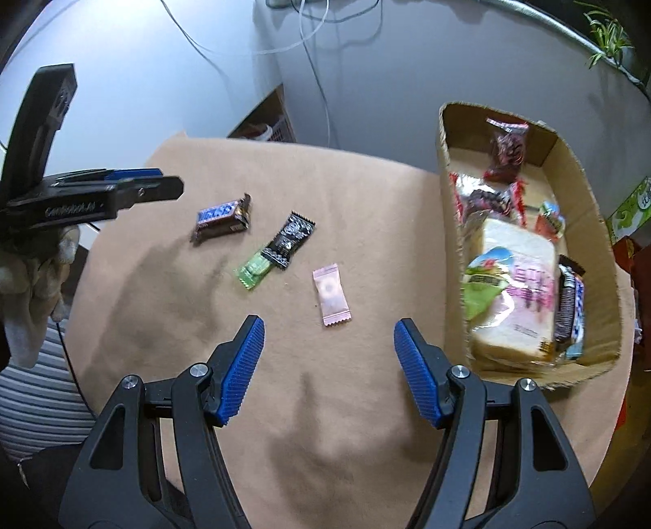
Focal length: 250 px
Which sits in front relative to the camera, the point at column 432, row 169 or the point at column 217, row 383? the point at column 217, row 383
Give an estimate of the distance between the point at column 138, row 303 and the point at column 116, row 316. [m] 0.049 m
Report the depth value at the point at column 208, row 213. [m] 0.238 m
camera distance: the point at column 183, row 149 less than the point at column 138, row 303? Return a boolean. false
